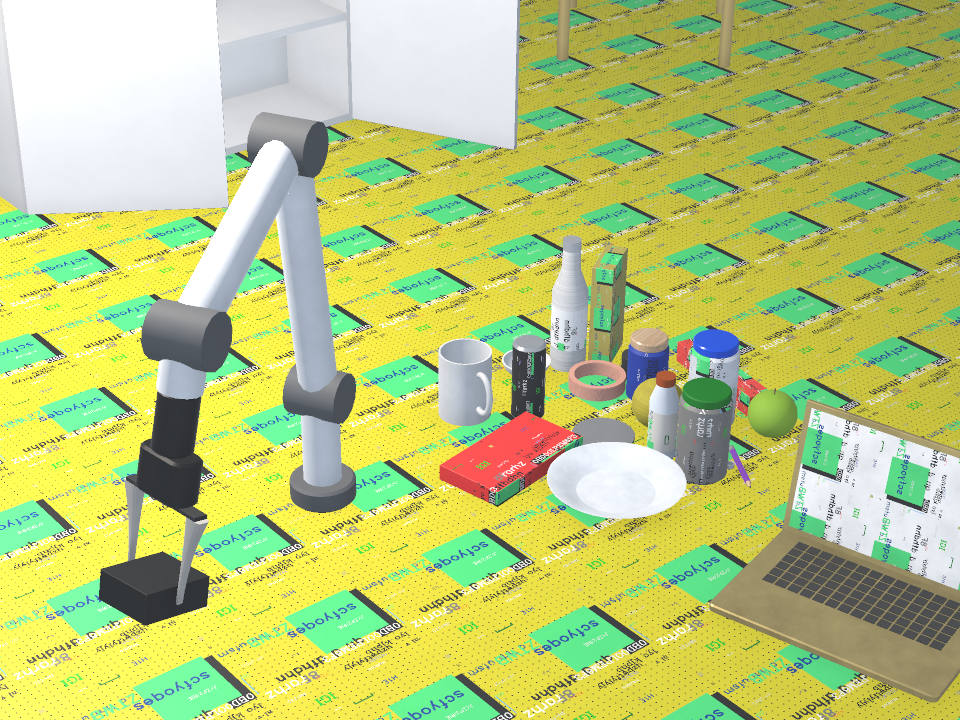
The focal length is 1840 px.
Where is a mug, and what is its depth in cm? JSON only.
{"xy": [465, 382], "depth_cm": 286.8}
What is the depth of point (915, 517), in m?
2.52
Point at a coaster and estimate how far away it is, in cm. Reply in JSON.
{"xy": [604, 431], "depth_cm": 289.0}
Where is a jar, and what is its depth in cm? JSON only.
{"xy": [704, 430], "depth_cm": 271.4}
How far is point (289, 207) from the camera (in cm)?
241.8
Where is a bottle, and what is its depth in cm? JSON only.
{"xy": [569, 309], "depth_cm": 300.1}
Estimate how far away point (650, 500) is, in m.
2.72
